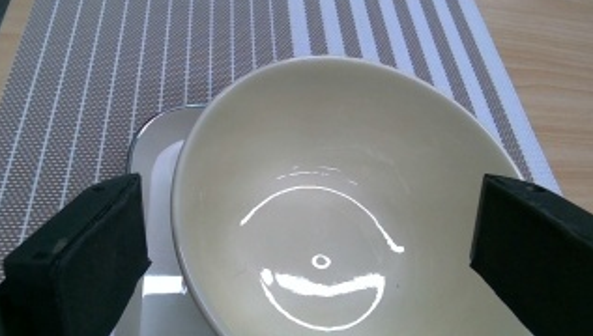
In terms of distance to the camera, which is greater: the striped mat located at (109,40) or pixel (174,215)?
striped mat located at (109,40)

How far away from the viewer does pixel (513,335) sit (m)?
0.119

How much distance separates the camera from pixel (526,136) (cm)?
25.9

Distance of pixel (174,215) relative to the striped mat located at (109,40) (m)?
0.170

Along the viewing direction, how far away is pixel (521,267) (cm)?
8.4

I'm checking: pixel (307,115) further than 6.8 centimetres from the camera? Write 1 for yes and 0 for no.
1

